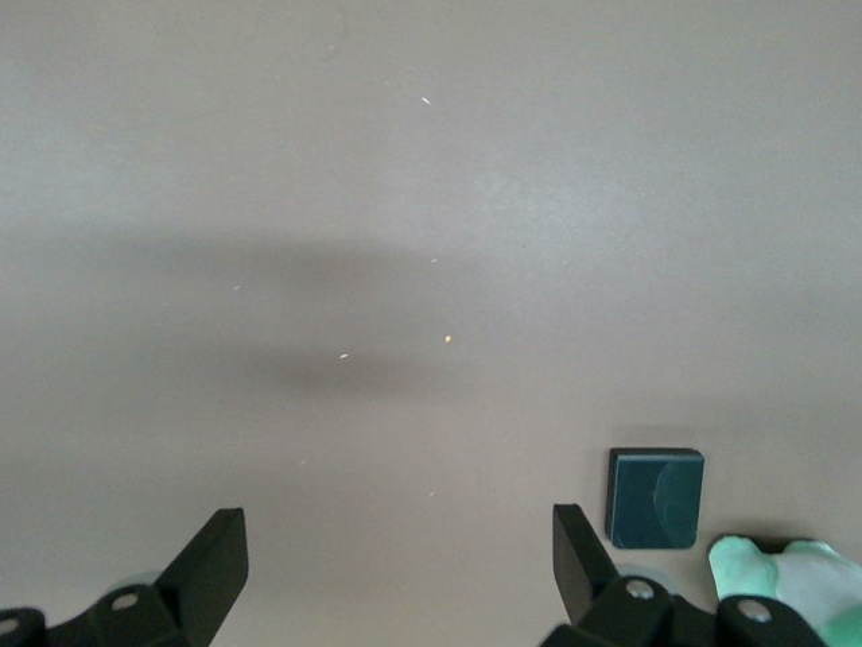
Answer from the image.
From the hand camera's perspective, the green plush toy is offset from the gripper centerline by 14.0 cm down.
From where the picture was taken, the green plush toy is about 35.8 cm away.
